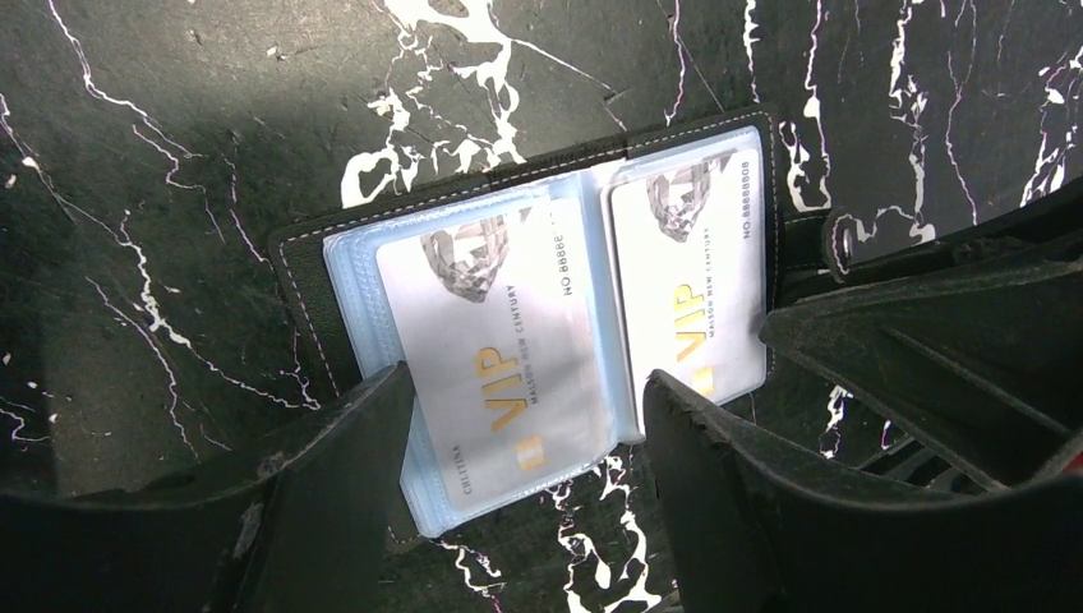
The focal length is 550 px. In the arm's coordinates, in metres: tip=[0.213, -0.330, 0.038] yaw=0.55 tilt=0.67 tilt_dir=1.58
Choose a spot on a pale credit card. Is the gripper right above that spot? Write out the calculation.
Pale credit card: at (487, 280)
Where the gripper would land: (505, 359)
Error right in the image ≈ -0.004 m
Error up in the image ≈ 0.024 m
Image right, in the arm's axes = (cos(yaw), sin(yaw)) = (cos(0.55), sin(0.55)) = (0.853, 0.523)
Image up, in the arm's axes = (-sin(yaw), cos(yaw)) = (-0.523, 0.853)
Move = error right × image right + error up × image up = -0.004 × (0.853, 0.523) + 0.024 × (-0.523, 0.853) = (-0.016, 0.018) m
New position = tip + move = (0.213, -0.330) + (-0.016, 0.018) = (0.197, -0.312) m
Distance to move = √((-0.016)² + 0.018²) = 0.024 m
Lined up (within 0.02 m)? 0.024 ≥ 0.02, so no
